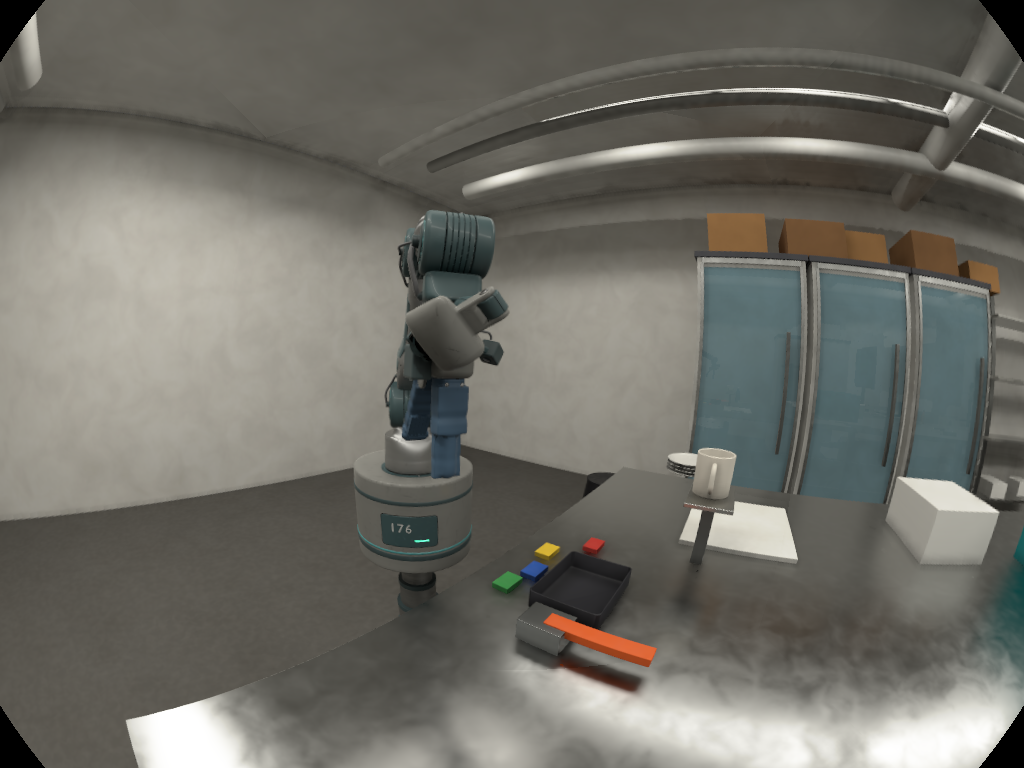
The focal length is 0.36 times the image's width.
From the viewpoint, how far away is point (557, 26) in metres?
1.398

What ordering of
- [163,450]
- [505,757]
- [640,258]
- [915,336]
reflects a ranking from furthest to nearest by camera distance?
[640,258] > [163,450] > [915,336] > [505,757]

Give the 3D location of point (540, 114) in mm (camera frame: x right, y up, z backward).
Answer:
(226, 2137, -2337)

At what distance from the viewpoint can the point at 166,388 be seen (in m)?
2.064

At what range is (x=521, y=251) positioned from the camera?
452.4 centimetres

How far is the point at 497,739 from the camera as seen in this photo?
0.292 metres

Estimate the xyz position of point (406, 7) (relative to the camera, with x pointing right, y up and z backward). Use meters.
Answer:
(-0.600, 2.140, -1.209)

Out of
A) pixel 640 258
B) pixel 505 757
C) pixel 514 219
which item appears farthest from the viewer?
pixel 514 219

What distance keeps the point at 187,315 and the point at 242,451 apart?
52.56 inches

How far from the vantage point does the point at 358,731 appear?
27.0 centimetres

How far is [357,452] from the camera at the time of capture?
382.1cm

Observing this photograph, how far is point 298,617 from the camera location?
4.469 feet

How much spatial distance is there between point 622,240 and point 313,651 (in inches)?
172.79

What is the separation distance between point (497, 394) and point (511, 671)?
441.9cm

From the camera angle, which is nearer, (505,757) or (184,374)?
(505,757)

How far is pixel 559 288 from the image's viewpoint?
13.910 ft

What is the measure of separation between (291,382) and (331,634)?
2521 mm

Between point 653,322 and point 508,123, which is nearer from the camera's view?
point 508,123

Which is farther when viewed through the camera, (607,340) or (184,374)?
(607,340)

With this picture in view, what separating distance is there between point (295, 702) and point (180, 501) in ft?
10.636

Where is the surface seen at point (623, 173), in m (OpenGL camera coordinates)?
(1.172, 2.212, -3.268)

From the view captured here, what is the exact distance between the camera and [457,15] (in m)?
1.319

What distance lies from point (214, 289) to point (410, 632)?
328.8 cm
